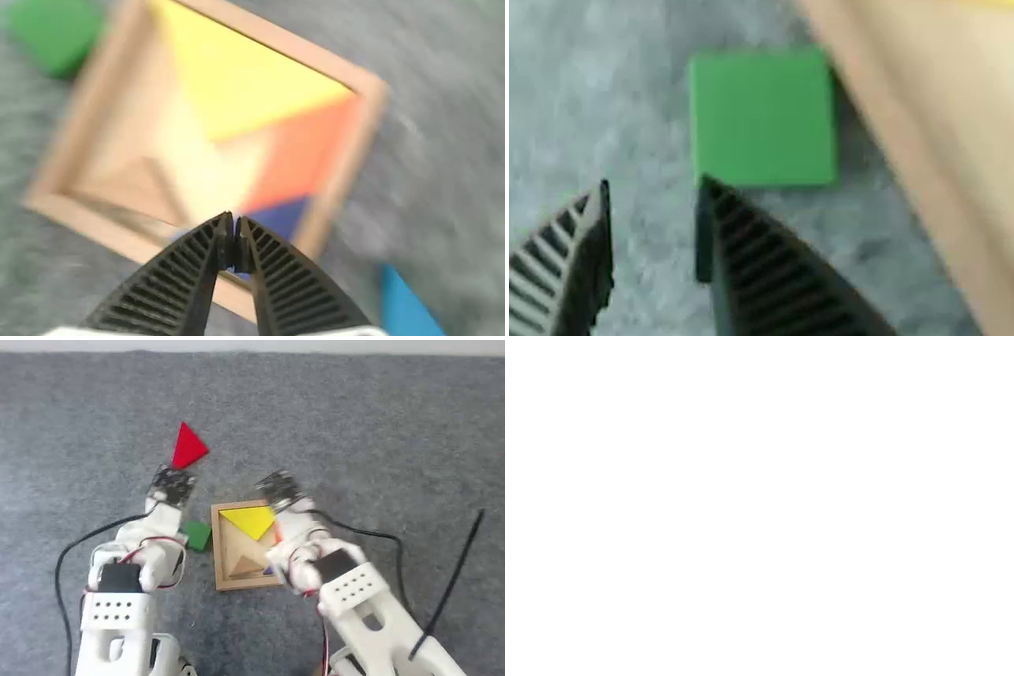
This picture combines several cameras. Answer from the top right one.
**Question:** What width must the gripper clear to close on the green square @ (x=763, y=117) in centimetres?
**Answer:** 3.5cm.

**Question:** Estimate depth: the green square @ (x=763, y=117). Use centimetres.
**Answer:** 16.9cm.

